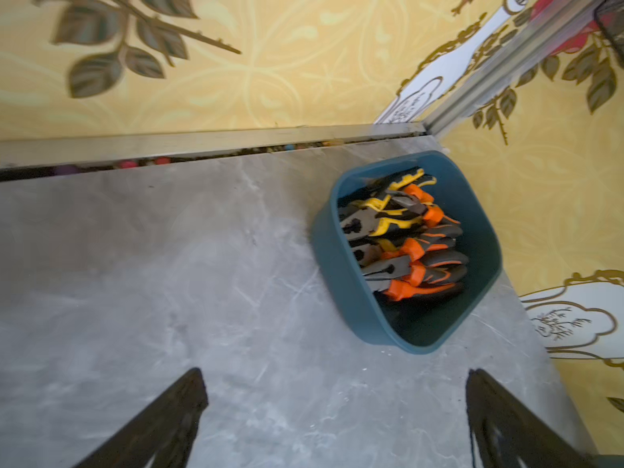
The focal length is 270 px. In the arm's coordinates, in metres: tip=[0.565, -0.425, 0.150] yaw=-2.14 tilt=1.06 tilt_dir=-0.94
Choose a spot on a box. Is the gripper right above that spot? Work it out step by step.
Box: at (328, 265)
Spot straight below the gripper: (234, 383)
Offset right in the picture ≈ 0.066 m
Offset up in the picture ≈ 0.091 m
Picture right, in the arm's axes = (cos(yaw), sin(yaw)) = (cos(-2.14), sin(-2.14)) = (-0.539, -0.842)
Picture up, in the arm's axes = (-sin(yaw), cos(yaw)) = (0.842, -0.539)
Move = offset right · picture right + offset up · picture up = 0.066 · (-0.539, -0.842) + 0.091 · (0.842, -0.539) = (0.041, -0.105) m
New position = tip + move = (0.565, -0.425) + (0.041, -0.105) = (0.606, -0.530) m
Distance to move = √(0.041² + (-0.105)²) = 0.113 m
Lined up (within 0.02 m)? 0.113 ≥ 0.02, so no
